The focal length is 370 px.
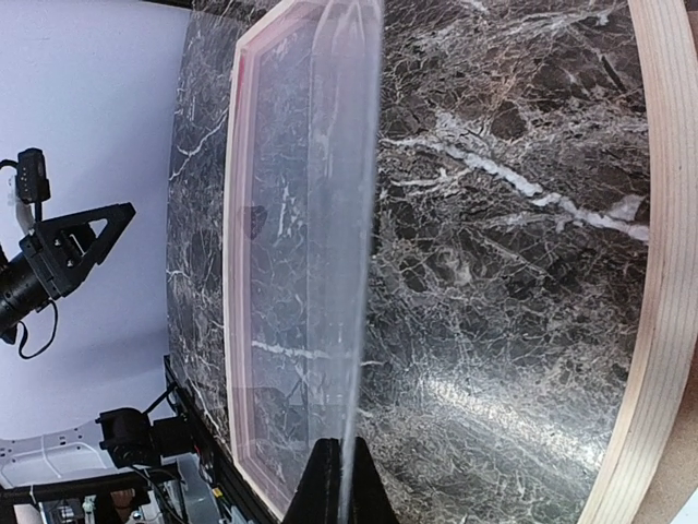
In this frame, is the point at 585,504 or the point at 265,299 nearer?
the point at 585,504

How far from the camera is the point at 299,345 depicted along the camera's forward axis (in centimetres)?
26.8

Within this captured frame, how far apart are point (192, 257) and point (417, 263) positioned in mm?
384

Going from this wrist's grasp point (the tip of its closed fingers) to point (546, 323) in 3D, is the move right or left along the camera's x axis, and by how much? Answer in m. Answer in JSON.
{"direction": "right", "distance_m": 0.079}

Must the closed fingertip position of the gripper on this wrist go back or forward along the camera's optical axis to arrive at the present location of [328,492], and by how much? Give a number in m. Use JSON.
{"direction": "back", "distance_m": 0.025}

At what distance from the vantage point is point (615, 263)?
0.105m

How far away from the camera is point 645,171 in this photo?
0.094 meters

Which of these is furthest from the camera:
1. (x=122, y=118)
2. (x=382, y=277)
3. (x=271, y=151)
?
(x=122, y=118)

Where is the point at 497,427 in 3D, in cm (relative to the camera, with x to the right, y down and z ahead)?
(6.9, 7.2, 14.3)

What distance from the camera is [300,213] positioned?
0.850 ft

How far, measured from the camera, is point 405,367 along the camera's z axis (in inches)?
7.33

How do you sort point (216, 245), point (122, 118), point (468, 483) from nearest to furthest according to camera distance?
point (468, 483) → point (216, 245) → point (122, 118)

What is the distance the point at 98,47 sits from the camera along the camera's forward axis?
0.509 m

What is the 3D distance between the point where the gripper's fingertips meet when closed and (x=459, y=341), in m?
0.087

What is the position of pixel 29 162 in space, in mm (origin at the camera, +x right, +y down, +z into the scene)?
(-294, -96, 262)

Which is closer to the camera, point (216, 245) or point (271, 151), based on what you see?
point (271, 151)

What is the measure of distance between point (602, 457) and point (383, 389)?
0.400ft

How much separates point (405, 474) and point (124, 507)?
1.496 m

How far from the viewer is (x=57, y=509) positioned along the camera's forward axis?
0.666 meters

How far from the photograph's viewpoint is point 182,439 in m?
0.498

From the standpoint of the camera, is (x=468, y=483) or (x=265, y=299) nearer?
(x=468, y=483)

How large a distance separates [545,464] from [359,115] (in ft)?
0.663

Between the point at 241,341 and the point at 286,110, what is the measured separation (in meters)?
0.215

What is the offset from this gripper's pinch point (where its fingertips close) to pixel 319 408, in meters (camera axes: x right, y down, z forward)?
(-0.015, 0.051, 0.157)

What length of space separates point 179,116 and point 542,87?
0.577 m

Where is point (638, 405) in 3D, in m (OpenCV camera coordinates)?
(0.104, 0.049, 0.094)

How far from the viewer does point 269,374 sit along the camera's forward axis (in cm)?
30.9
